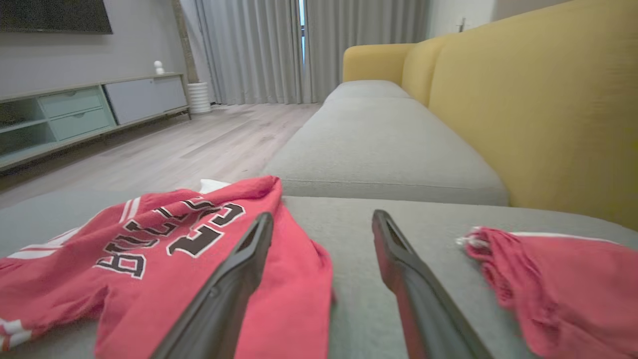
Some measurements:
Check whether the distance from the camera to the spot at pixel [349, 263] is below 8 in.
no

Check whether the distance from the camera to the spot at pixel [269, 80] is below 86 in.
no

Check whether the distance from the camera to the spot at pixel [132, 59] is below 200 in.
yes

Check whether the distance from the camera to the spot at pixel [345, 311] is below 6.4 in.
no

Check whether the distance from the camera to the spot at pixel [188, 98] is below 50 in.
no

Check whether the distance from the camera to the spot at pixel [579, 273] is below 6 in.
no

